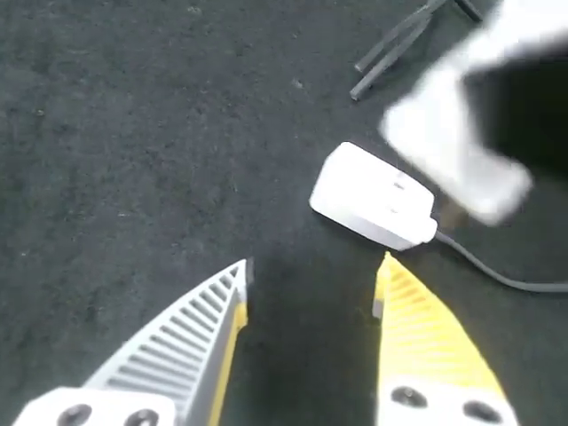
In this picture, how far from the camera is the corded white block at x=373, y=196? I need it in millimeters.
Maybe 170 millimeters.

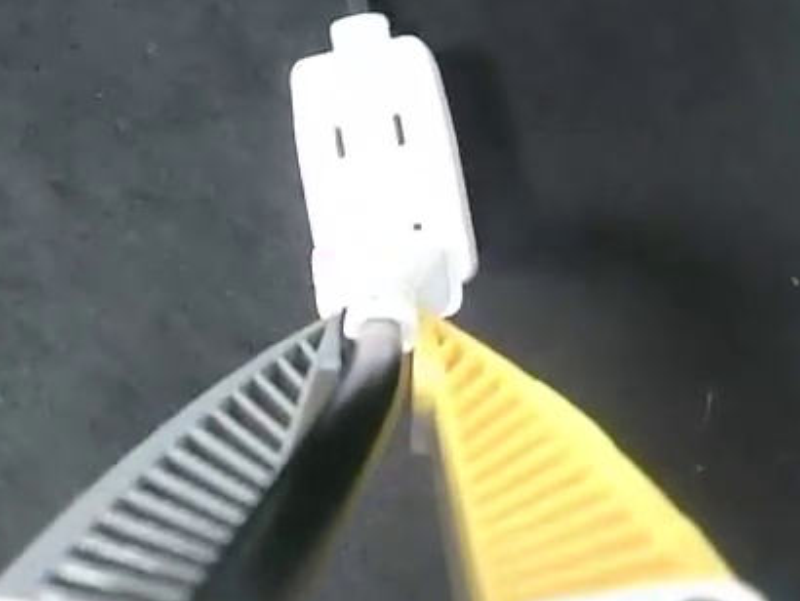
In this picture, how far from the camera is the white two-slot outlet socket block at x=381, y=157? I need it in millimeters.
Maybe 161 millimeters.

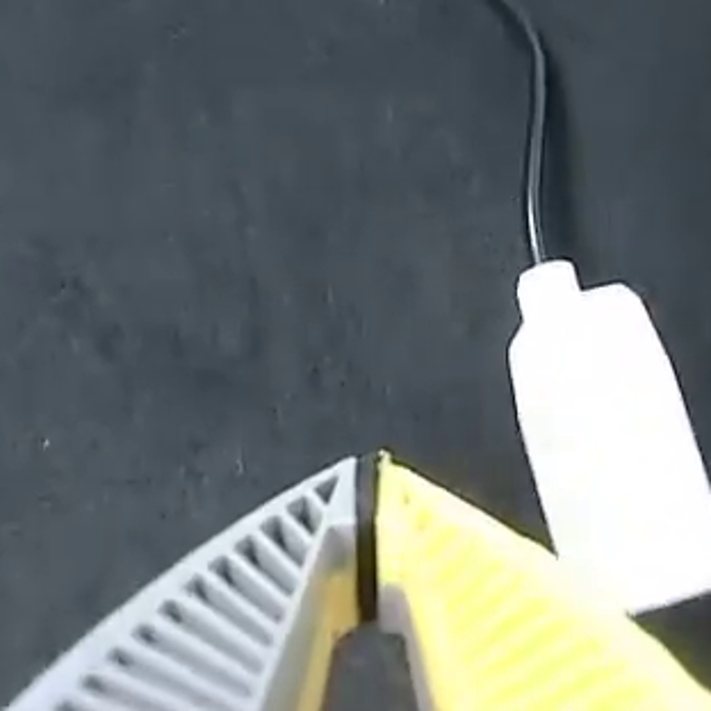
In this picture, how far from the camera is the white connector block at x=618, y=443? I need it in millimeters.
Maybe 161 millimeters.

